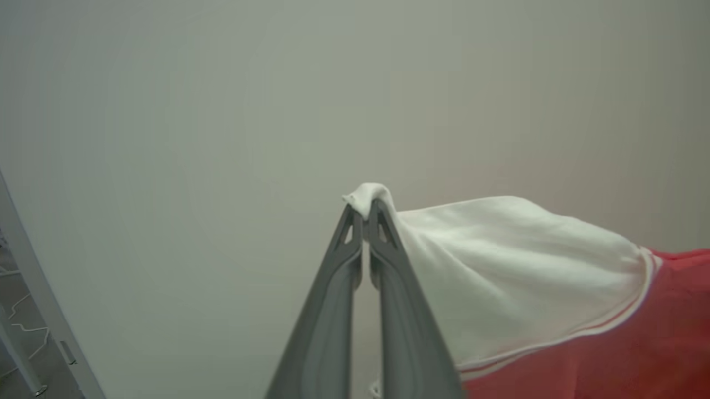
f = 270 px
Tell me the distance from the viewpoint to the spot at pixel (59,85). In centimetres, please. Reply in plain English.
About 18.9 centimeters.
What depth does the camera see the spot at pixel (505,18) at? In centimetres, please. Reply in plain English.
Around 20.7 centimeters.
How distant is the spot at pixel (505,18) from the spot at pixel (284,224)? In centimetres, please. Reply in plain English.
24.4 centimeters or so.
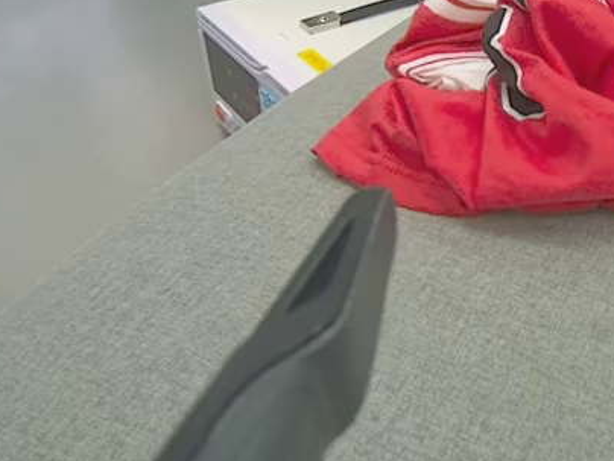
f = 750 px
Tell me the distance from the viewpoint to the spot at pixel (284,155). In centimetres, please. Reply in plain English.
About 33.1 centimeters.
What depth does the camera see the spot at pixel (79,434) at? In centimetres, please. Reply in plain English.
Around 23.7 centimeters.
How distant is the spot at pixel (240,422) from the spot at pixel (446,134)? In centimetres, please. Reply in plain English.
20.8 centimeters or so.
